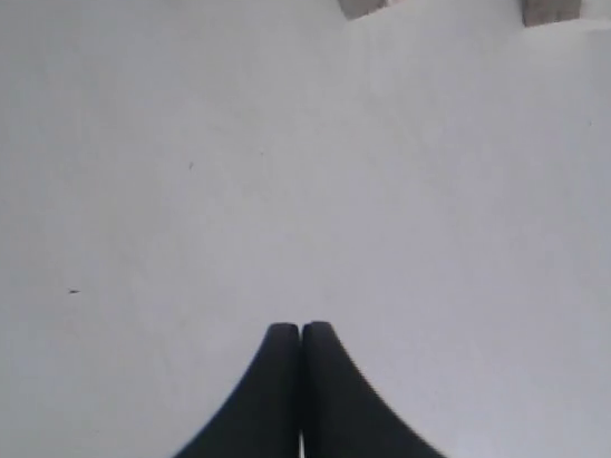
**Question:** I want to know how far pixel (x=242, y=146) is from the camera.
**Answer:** 263 millimetres from the camera.

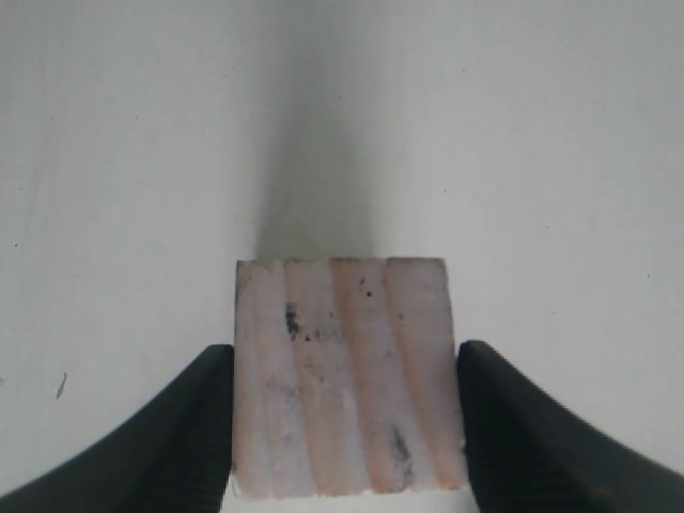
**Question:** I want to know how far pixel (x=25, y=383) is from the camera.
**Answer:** 293 millimetres from the camera.

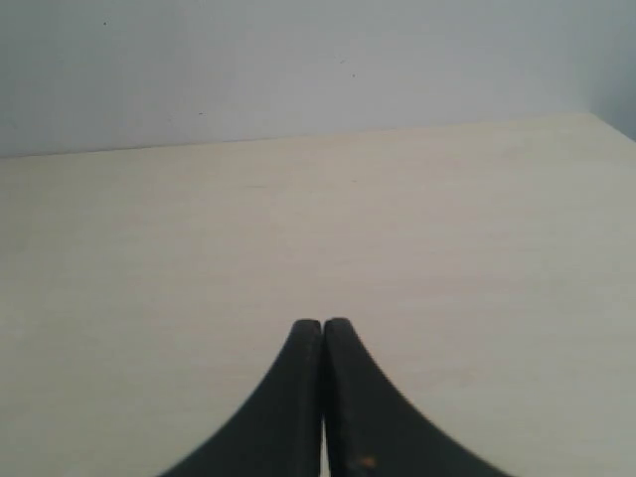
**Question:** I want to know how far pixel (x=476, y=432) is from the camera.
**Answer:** 294 millimetres from the camera.

